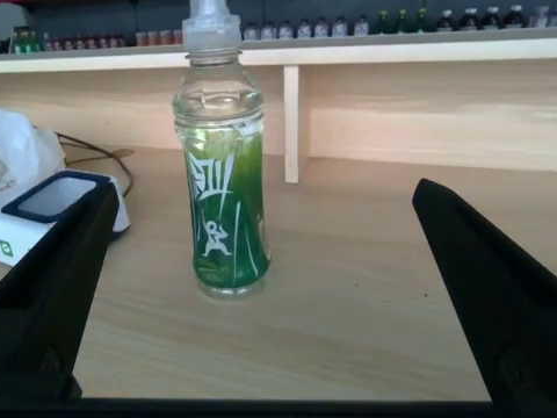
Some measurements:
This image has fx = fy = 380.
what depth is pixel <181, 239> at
approximately 41 centimeters
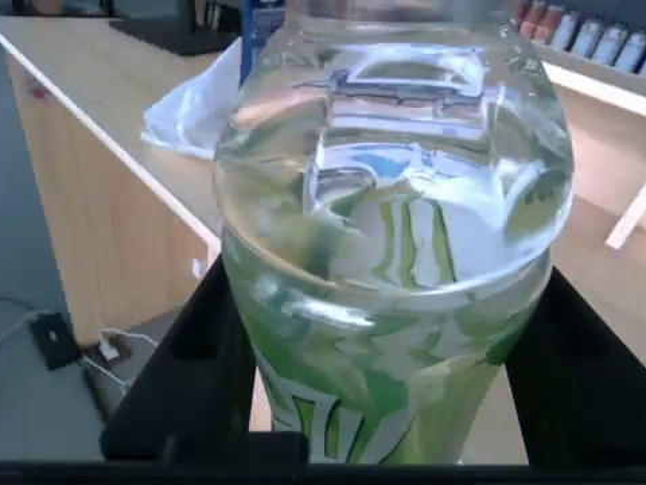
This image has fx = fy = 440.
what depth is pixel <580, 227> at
approximately 56 centimeters
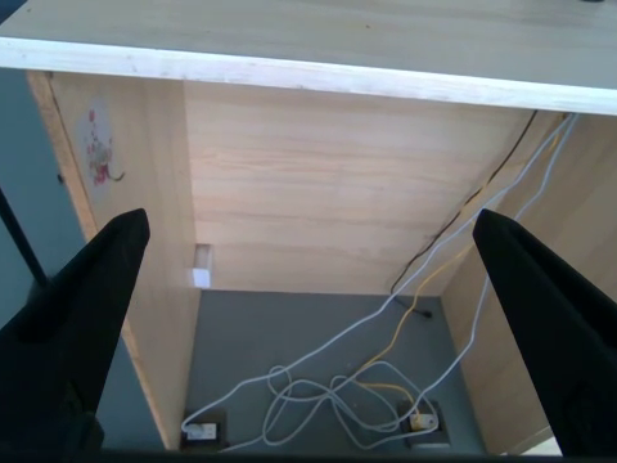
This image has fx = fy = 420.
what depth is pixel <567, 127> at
approximately 84 centimeters
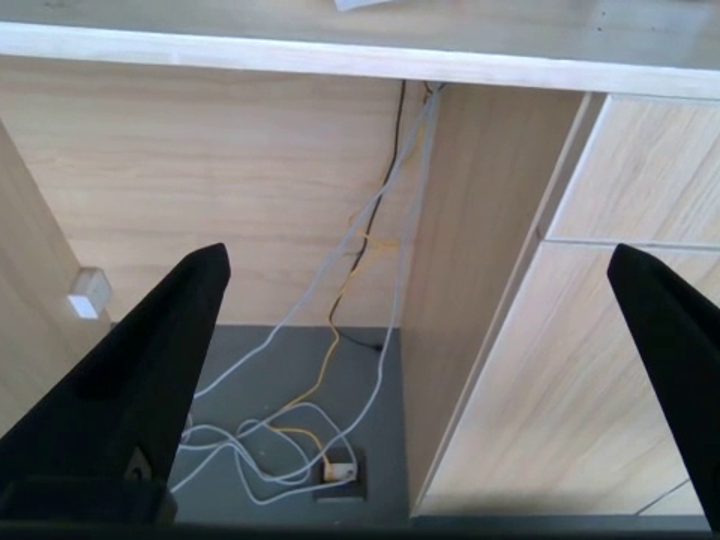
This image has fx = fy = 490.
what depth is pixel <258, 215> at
approximately 101 centimeters
